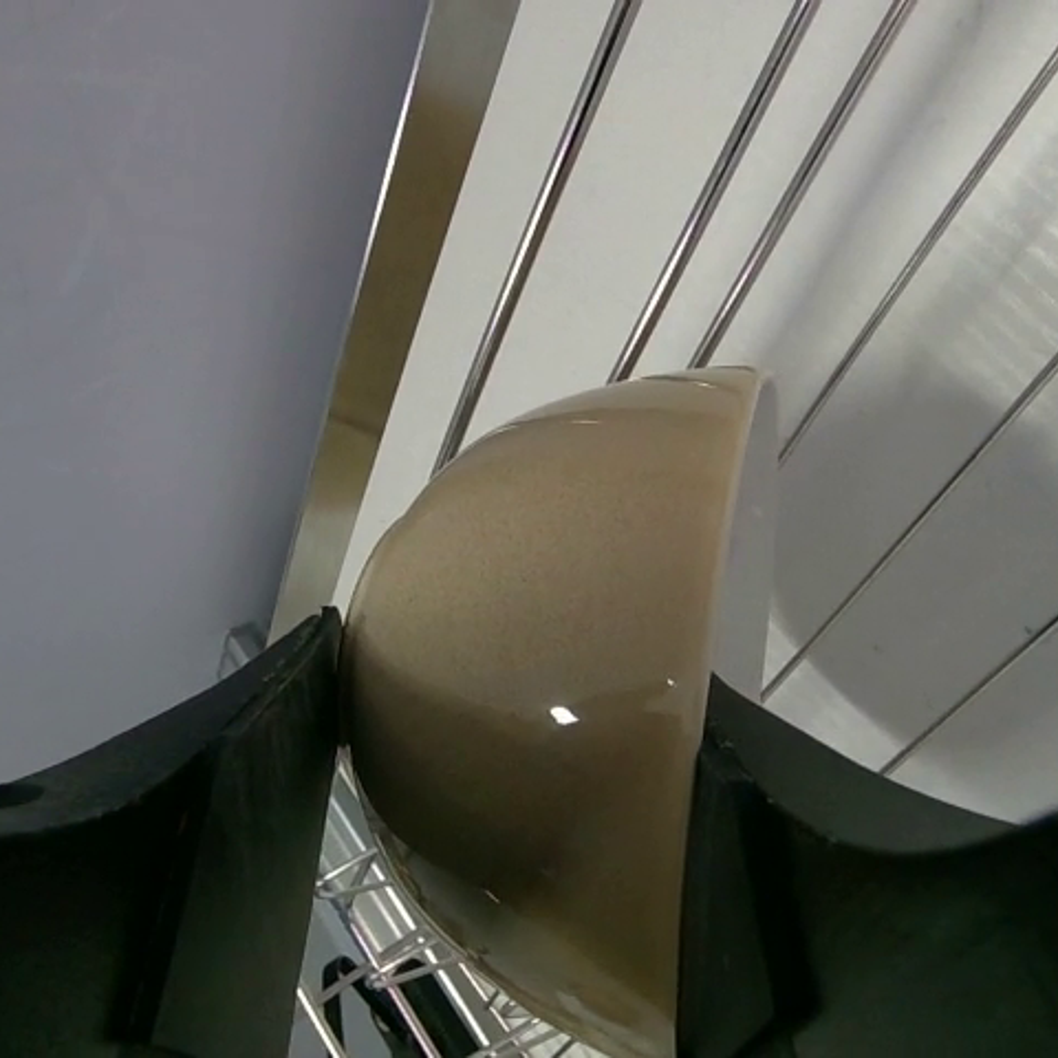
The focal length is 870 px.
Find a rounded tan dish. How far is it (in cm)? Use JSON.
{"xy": [530, 655], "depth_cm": 10.8}
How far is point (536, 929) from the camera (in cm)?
10.7
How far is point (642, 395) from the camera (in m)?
0.130
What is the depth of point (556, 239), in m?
0.250
